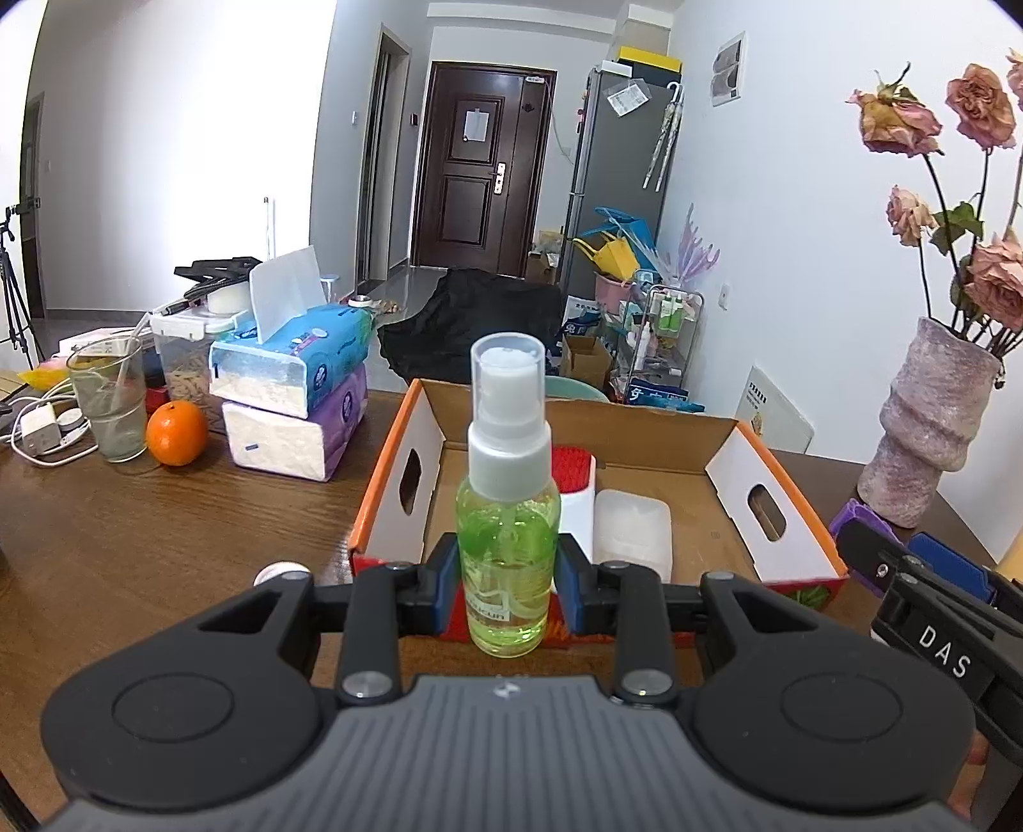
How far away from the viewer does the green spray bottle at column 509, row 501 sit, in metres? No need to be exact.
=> 0.12 m
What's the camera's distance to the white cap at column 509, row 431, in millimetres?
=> 110 mm
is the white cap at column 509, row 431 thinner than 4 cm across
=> yes
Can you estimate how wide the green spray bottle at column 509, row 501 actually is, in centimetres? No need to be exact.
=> 3 cm
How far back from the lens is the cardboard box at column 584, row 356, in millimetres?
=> 2176 mm
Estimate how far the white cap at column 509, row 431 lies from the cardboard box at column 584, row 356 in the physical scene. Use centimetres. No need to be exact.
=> 212 cm
